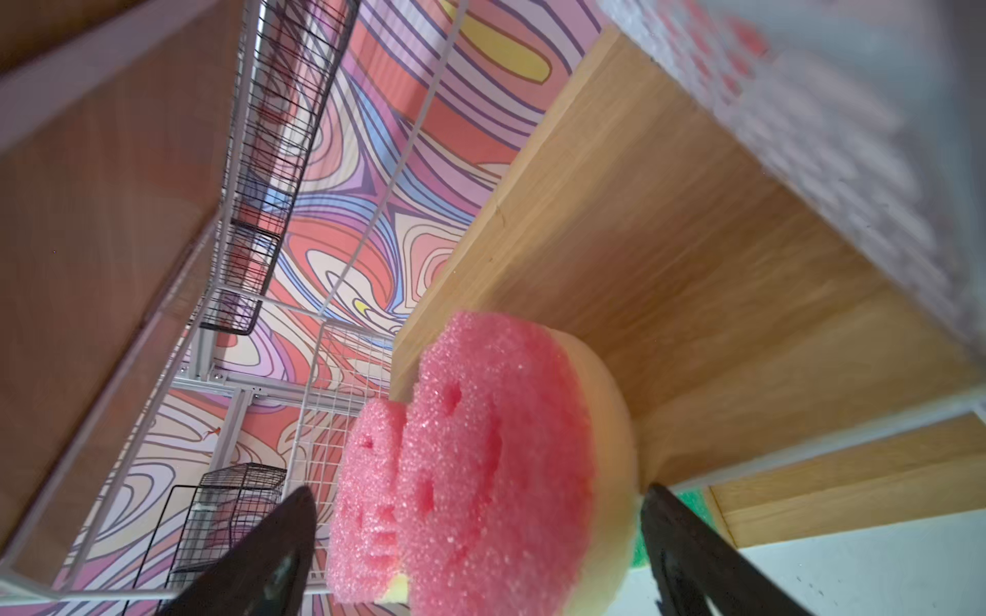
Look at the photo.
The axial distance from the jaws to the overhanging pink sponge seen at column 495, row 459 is 0.5 inches.
